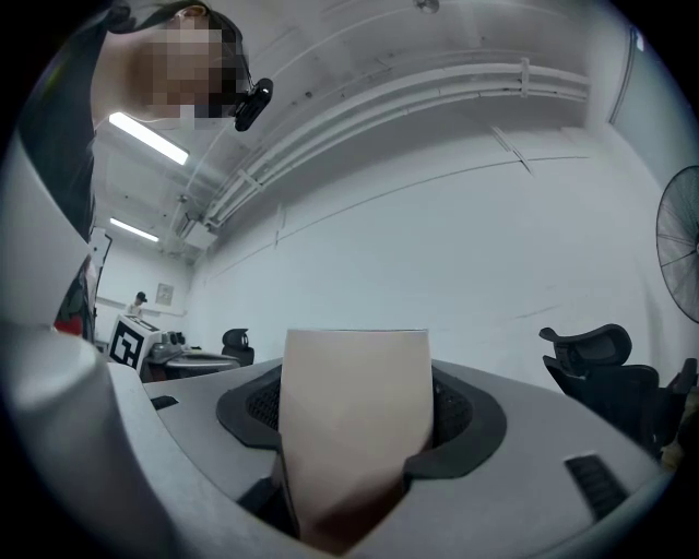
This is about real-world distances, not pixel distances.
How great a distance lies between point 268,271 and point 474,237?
1.848 m

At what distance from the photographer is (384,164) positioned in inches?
53.20

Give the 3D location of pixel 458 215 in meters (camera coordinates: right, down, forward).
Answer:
(0.674, -0.403, 0.918)

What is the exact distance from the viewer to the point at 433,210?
3.301 ft

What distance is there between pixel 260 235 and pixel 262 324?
3.775ft

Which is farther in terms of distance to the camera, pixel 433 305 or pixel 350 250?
pixel 350 250

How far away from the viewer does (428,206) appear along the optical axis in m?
1.028

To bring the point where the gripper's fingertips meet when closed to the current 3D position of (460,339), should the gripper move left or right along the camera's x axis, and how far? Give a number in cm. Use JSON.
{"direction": "right", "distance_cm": 58.0}

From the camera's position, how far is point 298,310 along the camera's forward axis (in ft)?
4.376

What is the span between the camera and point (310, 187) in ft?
5.704

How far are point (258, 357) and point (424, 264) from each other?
1.723 meters

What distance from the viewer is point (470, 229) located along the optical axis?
864mm

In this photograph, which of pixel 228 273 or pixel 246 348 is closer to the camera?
pixel 246 348

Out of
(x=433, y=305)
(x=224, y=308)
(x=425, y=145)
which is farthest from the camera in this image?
(x=224, y=308)

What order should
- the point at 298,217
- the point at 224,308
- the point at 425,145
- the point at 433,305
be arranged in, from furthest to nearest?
the point at 224,308 > the point at 298,217 > the point at 425,145 > the point at 433,305

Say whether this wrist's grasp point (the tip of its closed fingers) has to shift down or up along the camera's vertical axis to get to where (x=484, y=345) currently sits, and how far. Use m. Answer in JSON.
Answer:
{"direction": "down", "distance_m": 0.298}

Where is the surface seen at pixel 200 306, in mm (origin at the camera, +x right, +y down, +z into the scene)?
(-3106, 567, 2635)

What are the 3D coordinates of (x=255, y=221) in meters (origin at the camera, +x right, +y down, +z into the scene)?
(-1.439, -0.844, 2.150)

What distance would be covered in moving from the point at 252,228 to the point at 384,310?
2.186m

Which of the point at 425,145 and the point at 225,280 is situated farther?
the point at 225,280

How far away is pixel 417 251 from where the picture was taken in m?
0.994

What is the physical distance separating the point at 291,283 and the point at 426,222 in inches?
47.79

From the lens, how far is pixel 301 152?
1.285 meters

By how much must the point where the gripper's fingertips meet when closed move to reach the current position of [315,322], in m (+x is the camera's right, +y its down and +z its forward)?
(-0.283, 0.286, 1.118)

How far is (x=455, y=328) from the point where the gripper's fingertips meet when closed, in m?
0.911

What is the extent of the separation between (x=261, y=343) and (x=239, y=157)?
8.522 ft

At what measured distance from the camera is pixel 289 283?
1460 mm
